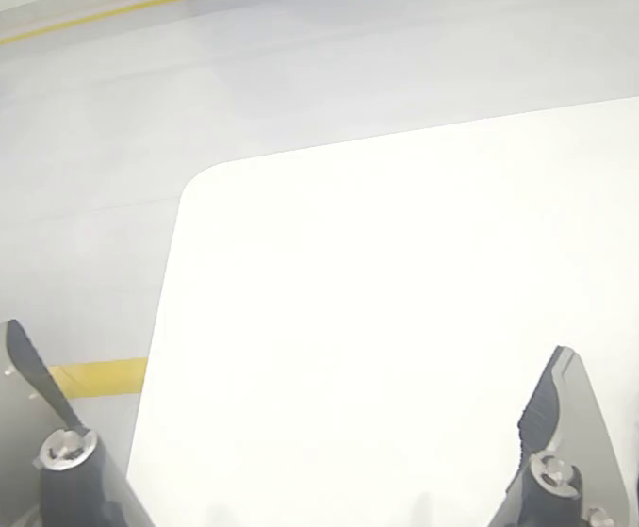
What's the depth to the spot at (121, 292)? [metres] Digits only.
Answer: 1.35
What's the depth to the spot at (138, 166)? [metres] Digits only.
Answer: 1.76
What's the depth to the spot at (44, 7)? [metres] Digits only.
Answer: 2.92
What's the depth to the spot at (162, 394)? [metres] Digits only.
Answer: 0.35
